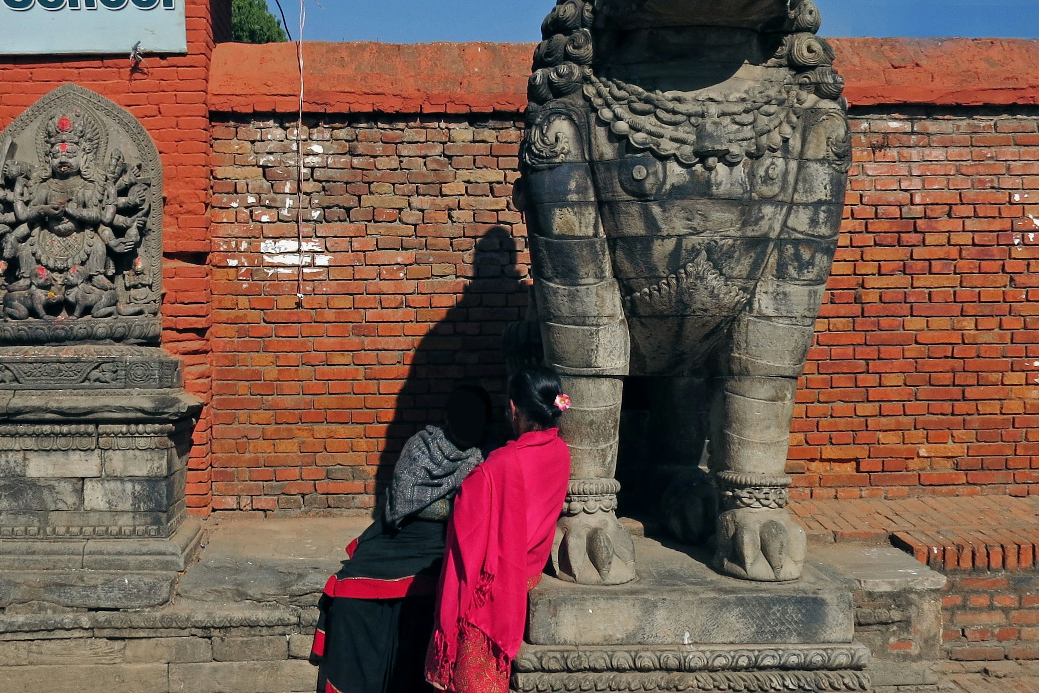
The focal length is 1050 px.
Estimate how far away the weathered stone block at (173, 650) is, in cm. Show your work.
Edges: (124, 653), (211, 647)
Actual size ≈ 37.9 cm
Size in the image = √((211 − 124)² + (653 − 647)²) = 87 px
Distance = focal length × actual size / size in the image = 1050 × 37.9 / 87 = 457.4 cm
